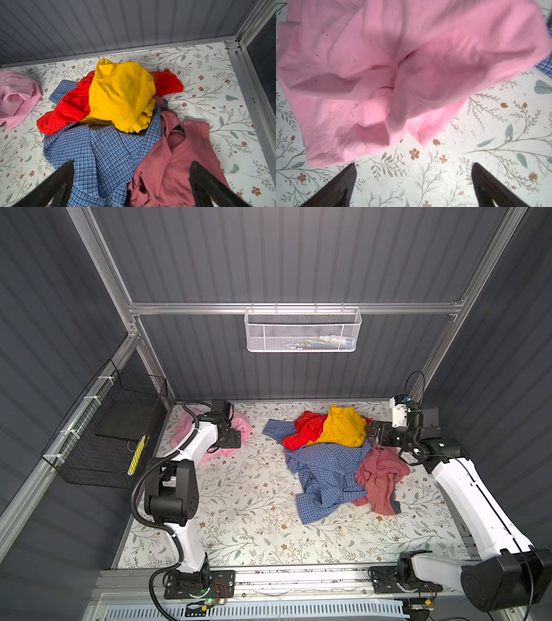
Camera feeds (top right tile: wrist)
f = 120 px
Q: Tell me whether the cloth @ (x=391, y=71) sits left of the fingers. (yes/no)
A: yes
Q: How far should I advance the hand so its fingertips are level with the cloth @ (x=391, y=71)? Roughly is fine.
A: 0.10 metres
